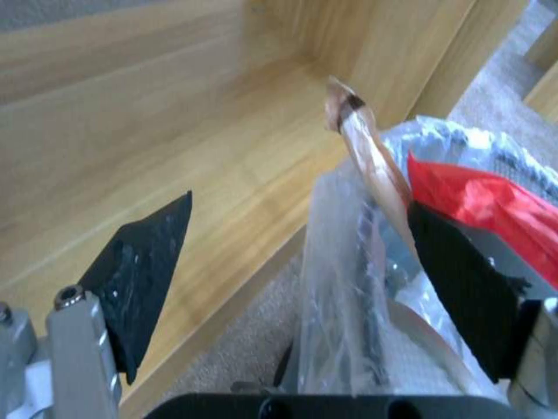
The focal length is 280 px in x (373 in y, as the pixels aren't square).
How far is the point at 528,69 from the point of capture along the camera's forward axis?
112.5cm

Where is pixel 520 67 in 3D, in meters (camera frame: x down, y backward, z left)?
(-0.431, -1.110, -0.964)

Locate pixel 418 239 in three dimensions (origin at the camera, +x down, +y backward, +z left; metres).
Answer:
(0.009, -0.117, -0.058)

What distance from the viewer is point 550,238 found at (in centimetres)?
11.0

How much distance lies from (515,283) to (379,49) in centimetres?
43.9

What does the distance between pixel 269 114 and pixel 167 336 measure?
0.901 feet

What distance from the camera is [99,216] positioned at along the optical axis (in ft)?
0.95

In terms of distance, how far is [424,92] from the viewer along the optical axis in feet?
1.67

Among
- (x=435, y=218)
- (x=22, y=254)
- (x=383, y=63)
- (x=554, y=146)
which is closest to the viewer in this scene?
(x=435, y=218)

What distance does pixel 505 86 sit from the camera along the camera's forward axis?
3.231 ft

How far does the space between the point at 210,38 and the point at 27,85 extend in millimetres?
259

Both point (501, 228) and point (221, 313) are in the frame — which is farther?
point (221, 313)

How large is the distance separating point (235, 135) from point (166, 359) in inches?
8.99

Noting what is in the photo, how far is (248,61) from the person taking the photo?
1.563 feet

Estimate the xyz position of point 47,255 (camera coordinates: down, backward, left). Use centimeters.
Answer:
(3.1, -26.0, 21.5)

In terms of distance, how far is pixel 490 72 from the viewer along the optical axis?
1009 millimetres

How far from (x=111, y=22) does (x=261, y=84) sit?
241mm

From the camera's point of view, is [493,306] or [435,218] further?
[435,218]

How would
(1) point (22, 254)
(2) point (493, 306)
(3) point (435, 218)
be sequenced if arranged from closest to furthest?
(2) point (493, 306) → (3) point (435, 218) → (1) point (22, 254)

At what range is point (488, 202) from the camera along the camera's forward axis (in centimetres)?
12.1

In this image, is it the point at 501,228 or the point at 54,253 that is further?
the point at 54,253

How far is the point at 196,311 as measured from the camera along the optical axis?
0.887ft

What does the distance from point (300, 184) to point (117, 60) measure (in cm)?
29.2
